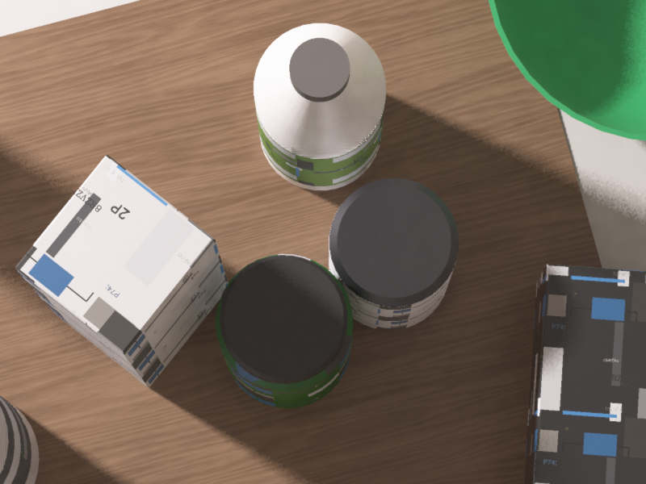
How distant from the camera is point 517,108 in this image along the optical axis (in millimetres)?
1568

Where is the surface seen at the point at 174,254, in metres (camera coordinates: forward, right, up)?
(1.360, -0.072, -0.006)

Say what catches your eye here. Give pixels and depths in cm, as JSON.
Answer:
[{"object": "jar", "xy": [285, 330], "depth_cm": 141.1}, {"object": "bottle", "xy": [320, 106], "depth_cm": 141.1}]

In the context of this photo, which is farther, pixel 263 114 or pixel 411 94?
pixel 411 94

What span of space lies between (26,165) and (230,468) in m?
0.202

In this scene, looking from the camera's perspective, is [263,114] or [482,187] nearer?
[263,114]

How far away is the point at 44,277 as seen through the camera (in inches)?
53.49

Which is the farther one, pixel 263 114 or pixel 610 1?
pixel 610 1

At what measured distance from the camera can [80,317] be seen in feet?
4.449

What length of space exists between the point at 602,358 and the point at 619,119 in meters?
0.141

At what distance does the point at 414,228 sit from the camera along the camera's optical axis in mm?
1436

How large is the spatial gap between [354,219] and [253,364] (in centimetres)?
9.3

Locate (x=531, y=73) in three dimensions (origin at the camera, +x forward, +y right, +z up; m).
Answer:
(1.517, 0.112, 0.090)

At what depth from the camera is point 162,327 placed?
1.417 m

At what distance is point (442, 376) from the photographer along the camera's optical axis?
1548mm

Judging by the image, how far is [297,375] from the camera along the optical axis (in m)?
1.408

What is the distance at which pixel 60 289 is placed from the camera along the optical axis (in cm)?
135.8

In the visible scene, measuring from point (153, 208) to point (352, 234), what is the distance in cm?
12.1
